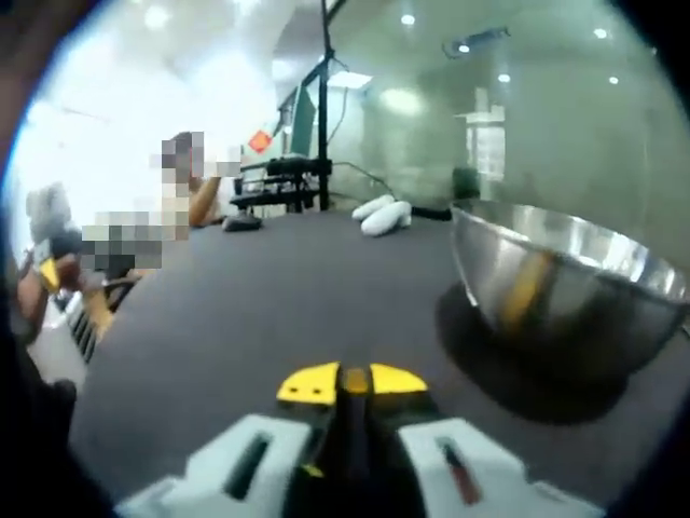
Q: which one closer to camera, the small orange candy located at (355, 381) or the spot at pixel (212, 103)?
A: the small orange candy located at (355, 381)
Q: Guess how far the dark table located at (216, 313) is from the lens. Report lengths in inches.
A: 6.9in
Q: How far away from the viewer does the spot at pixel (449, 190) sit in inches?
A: 24.4in
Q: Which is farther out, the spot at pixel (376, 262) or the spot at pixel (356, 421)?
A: the spot at pixel (376, 262)
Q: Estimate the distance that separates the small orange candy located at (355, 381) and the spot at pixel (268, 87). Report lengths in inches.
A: 151.2in
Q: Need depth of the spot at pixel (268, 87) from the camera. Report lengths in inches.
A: 98.9in
